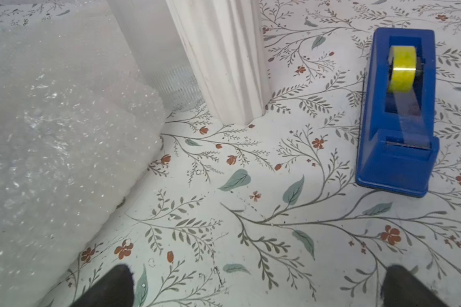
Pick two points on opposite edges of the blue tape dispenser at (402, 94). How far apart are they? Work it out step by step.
Physical size ≈ 15.6 cm
Edge pixels: (394, 192), (409, 29)
Size in pixels = √((409 − 394)² + (192 − 29)²) = 164 px
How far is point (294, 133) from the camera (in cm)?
31.1
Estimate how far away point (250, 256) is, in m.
0.241
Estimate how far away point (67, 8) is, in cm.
56.9
